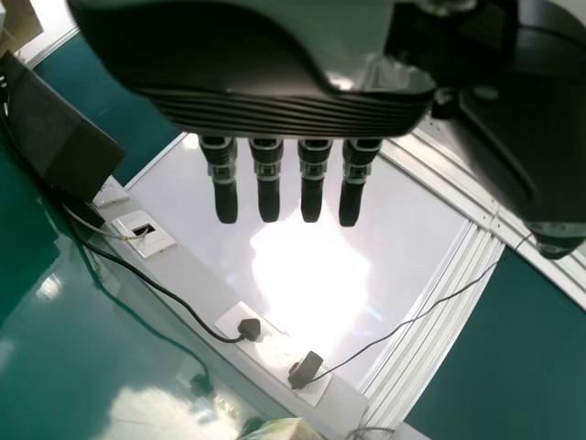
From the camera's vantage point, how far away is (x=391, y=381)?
0.55m

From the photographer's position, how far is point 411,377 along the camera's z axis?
550 millimetres

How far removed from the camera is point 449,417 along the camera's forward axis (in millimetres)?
512

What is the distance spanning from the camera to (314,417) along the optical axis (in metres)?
0.45

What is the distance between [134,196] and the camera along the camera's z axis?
68.7 centimetres

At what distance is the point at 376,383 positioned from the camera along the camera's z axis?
550mm

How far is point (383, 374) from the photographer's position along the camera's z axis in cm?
55.7

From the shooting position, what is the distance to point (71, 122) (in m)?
0.41

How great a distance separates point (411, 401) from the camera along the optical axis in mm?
532
